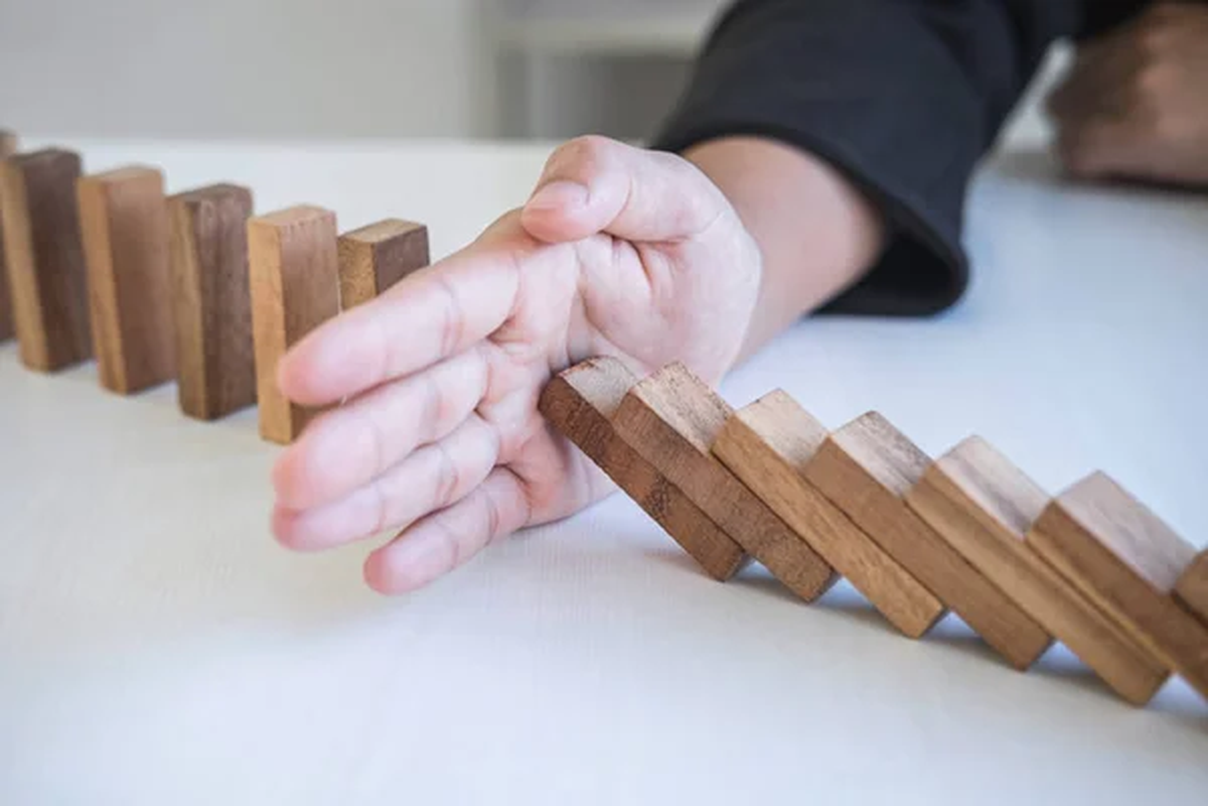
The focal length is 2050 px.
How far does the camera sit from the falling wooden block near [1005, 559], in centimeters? Roughly 47.1 cm.
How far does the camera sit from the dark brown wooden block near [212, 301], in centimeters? Roughly 59.5 cm.
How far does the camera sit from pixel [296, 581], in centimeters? Roughly 50.6 cm.
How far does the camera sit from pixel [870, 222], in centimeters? Roughly 70.1 cm.
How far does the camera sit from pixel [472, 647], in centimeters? Roughly 47.9 cm.
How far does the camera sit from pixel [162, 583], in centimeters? Roughly 50.4 cm.
